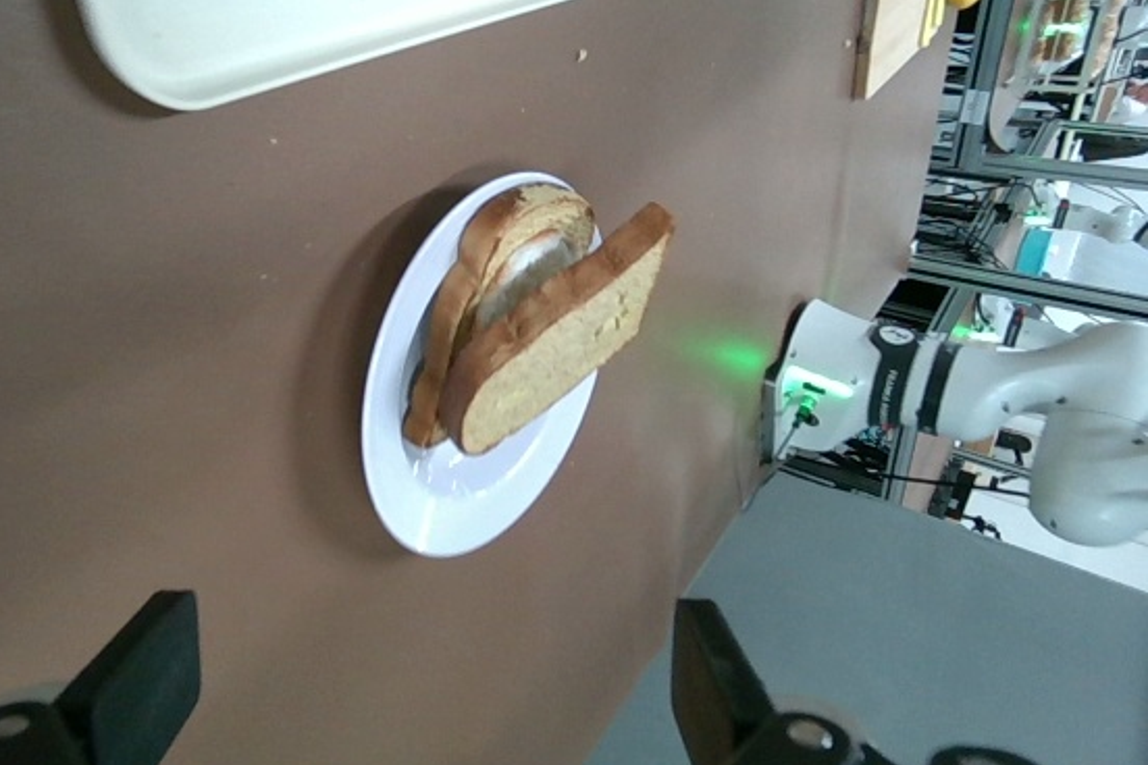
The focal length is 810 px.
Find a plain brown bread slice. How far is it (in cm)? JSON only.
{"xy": [527, 360], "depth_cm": 38.7}
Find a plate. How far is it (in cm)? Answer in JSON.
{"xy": [444, 499], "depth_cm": 45.4}
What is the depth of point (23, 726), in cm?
10.5
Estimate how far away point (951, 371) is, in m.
0.911
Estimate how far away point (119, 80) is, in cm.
27.6
